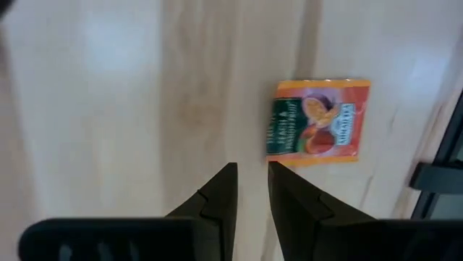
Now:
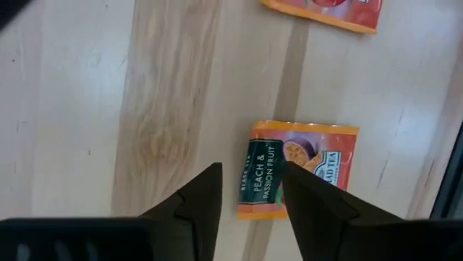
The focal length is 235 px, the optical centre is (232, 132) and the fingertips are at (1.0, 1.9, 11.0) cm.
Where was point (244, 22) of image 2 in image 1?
out of view
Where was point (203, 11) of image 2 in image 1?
out of view
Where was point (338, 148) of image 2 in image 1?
[353, 99]
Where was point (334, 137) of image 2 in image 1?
[348, 90]
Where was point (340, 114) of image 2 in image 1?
[354, 68]
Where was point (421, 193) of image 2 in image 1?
[429, 134]
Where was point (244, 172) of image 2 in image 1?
[270, 128]
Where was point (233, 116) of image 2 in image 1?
[257, 79]
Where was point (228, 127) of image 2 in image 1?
[254, 90]
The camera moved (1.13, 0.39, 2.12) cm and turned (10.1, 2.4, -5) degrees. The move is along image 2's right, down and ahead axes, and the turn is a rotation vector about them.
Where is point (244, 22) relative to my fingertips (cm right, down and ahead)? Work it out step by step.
Same point in image 1: out of view, so can't triangulate
Depth by eye: about 13.5 cm
Right of the camera = (x - centre x) * depth / focal length = (244 - 232) * 13.5 / 235 = 0.7 cm
Down from the camera = (y - centre y) * depth / focal length = (22 - 132) * 13.5 / 235 = -6.3 cm
Offset = (right, down, depth) - fingertips = (0.7, -6.3, 13.5) - (1.0, 1.9, 11.0) = (-0.3, -8.2, 2.5) cm
If I closed now, would that point be between the fingertips? no
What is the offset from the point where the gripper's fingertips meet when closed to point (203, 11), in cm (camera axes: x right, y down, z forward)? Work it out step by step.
Same point in image 1: out of view, so can't triangulate
Depth by eye: about 13.1 cm
Right of the camera = (x - centre x) * depth / focal length = (203 - 232) * 13.1 / 235 = -1.6 cm
Down from the camera = (y - centre y) * depth / focal length = (11 - 132) * 13.1 / 235 = -6.7 cm
Offset = (right, down, depth) - fingertips = (-1.6, -6.7, 13.1) - (1.0, 1.9, 11.0) = (-2.6, -8.6, 2.1) cm
If I closed now, would that point be between the fingertips? no
